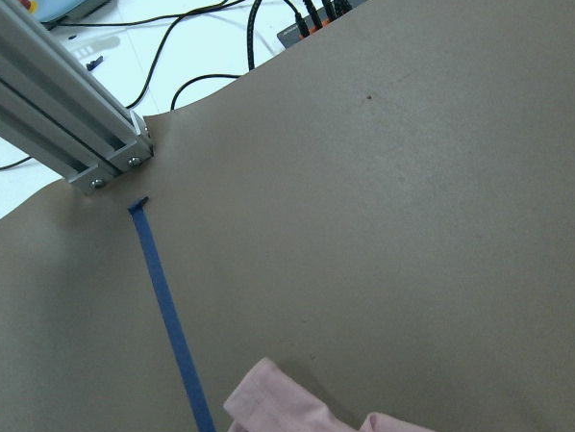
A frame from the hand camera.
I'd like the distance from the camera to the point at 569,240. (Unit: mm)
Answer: about 241 millimetres
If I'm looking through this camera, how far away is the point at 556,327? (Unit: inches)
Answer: about 8.9 inches
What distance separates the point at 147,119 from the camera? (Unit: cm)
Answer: about 35.3 centimetres
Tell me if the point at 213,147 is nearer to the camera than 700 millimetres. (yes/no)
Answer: yes
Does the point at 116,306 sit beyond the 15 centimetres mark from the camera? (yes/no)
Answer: yes
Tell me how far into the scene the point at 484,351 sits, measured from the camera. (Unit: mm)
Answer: about 231 millimetres
